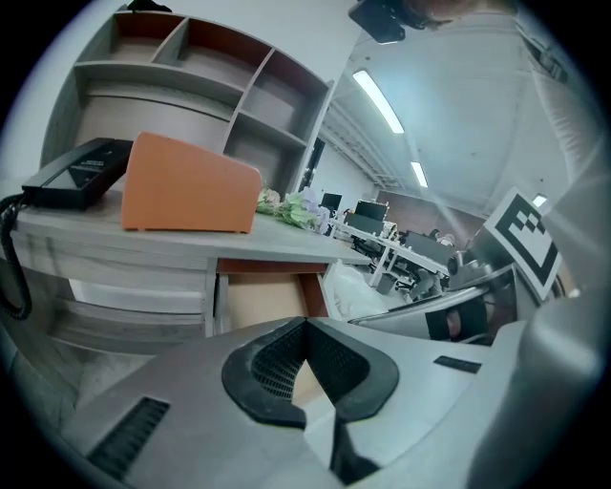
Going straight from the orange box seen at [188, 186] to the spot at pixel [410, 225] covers 5.39 metres.
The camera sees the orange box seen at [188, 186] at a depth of 0.10 metres.
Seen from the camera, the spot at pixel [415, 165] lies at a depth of 2.38 metres.
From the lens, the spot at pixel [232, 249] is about 0.13 metres away.
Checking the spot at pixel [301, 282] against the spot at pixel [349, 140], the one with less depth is the spot at pixel [301, 282].
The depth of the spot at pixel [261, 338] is 0.07 metres.
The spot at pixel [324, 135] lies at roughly 2.98 metres from the camera.
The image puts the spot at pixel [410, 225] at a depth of 4.06 metres.
